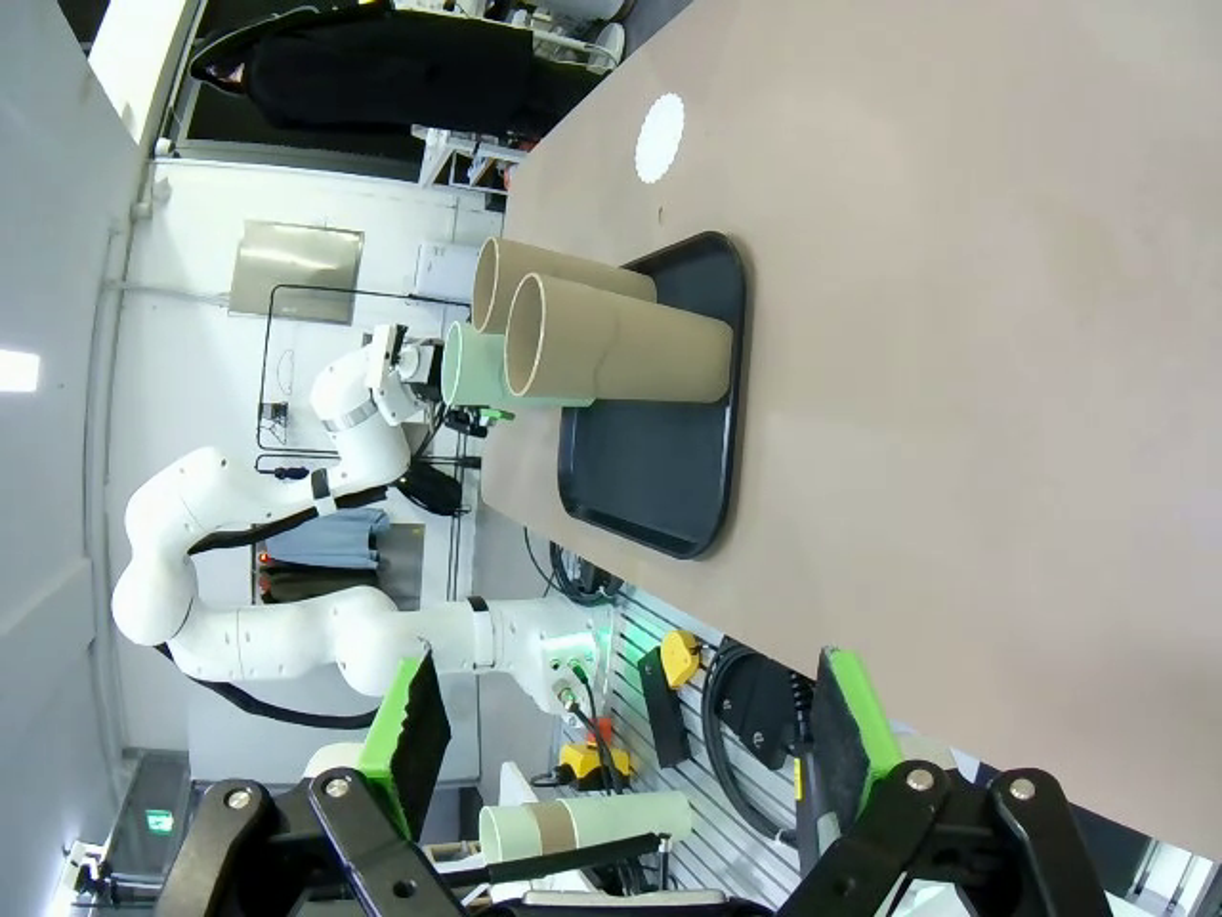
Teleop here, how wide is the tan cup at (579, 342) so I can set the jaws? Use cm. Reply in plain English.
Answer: Measured across, the tan cup at (579, 342) comes to 7.2 centimetres.
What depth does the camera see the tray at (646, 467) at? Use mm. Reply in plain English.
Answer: In this image, the depth of the tray at (646, 467) is roughly 634 millimetres.
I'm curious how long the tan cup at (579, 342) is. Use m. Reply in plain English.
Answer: Physically, the tan cup at (579, 342) is about 0.168 metres in length.
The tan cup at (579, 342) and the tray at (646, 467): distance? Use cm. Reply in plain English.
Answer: The distance from the tan cup at (579, 342) to the tray at (646, 467) is 21.2 centimetres.
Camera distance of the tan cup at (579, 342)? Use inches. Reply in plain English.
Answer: The distance from the camera to the tan cup at (579, 342) is 17.5 inches.
